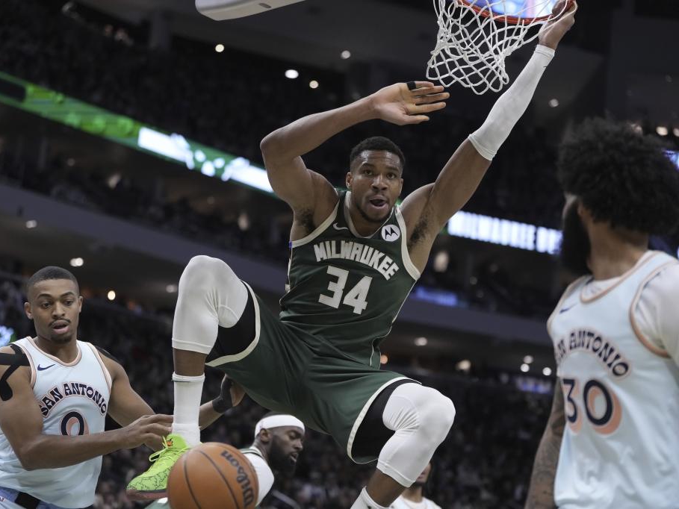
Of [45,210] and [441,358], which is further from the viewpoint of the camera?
[441,358]

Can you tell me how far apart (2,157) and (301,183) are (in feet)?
59.8

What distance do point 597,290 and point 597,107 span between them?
2936 cm

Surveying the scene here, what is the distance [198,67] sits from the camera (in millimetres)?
29623

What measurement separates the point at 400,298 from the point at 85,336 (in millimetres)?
15891

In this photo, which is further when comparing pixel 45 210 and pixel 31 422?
pixel 45 210

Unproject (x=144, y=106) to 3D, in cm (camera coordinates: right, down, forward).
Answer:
(-543, -413, 2601)

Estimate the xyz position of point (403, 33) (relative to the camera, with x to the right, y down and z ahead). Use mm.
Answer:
(2041, -7014, 29751)

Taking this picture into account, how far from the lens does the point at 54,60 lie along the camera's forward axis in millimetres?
24163

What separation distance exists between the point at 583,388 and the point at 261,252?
73.4 feet

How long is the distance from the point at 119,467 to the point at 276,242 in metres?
12.5

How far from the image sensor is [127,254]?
23.2 m

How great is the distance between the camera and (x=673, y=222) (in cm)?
305

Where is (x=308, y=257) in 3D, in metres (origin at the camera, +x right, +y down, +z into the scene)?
(-0.16, 0.01, 4.93)

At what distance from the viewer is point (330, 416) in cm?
464

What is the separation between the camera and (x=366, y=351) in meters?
4.96

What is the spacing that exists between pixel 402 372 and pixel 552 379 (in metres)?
6.22

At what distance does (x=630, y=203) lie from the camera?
3.02m

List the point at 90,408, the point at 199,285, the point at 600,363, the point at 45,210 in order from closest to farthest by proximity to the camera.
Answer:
the point at 600,363 → the point at 199,285 → the point at 90,408 → the point at 45,210

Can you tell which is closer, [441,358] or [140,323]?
[140,323]

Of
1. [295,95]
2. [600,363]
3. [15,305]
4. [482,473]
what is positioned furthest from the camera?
[295,95]

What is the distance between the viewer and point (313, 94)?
102 feet

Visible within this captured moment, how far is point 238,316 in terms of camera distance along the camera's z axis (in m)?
4.57
